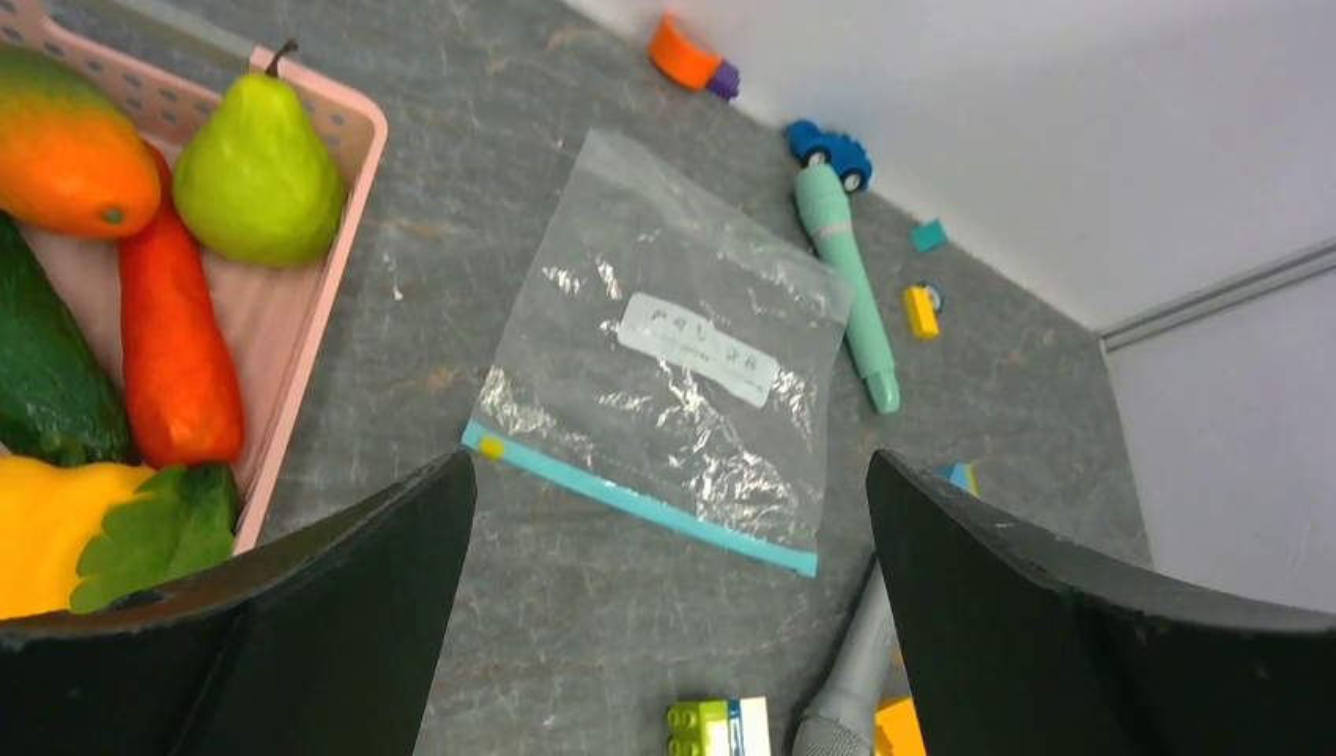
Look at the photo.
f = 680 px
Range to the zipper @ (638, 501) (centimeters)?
43.9 centimeters.
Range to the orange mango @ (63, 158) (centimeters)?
26.9 centimeters.
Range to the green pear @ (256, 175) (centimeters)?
30.9 centimeters.
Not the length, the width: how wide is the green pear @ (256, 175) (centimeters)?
7.1 centimeters.
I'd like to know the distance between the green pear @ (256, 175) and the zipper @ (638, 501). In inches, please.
10.8 inches.
